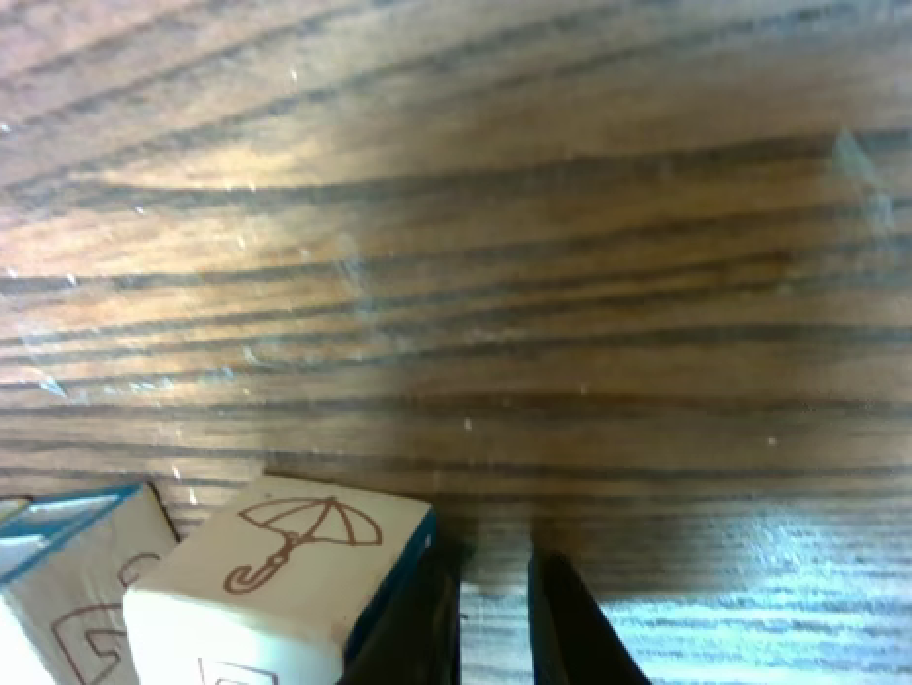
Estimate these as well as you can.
Question: Tell me the sideways offset of the umbrella cube at (255,607) relative to the end effector.
A: 3.1 cm to the left B: 3.1 cm to the right
Answer: A

